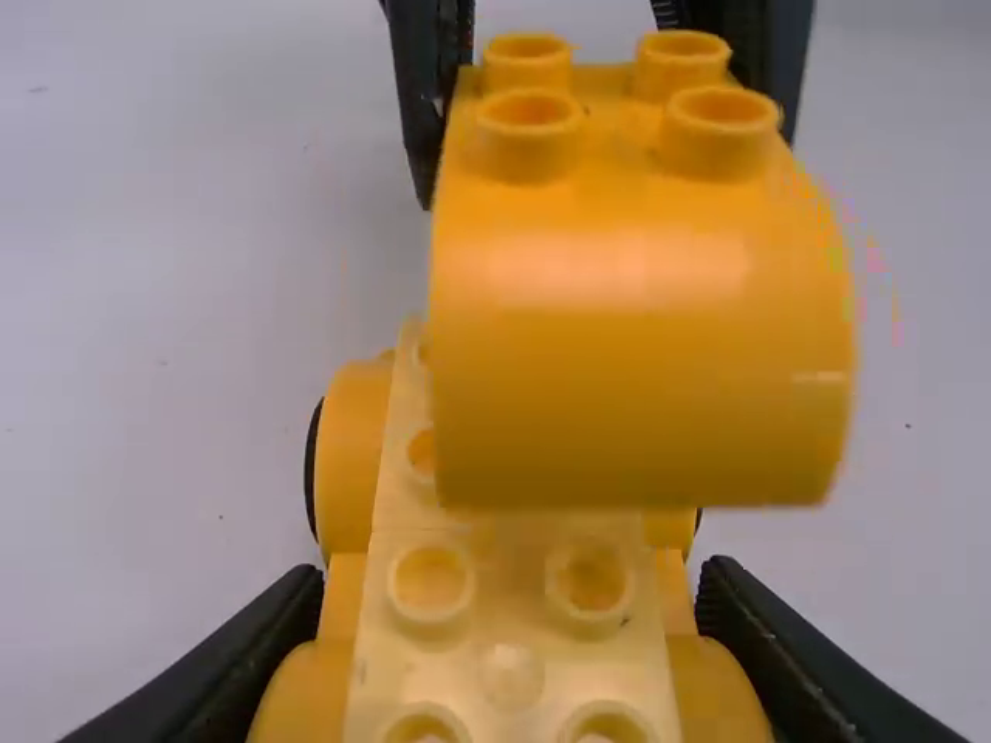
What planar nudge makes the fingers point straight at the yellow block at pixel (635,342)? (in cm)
right 0.9, then up 5.5
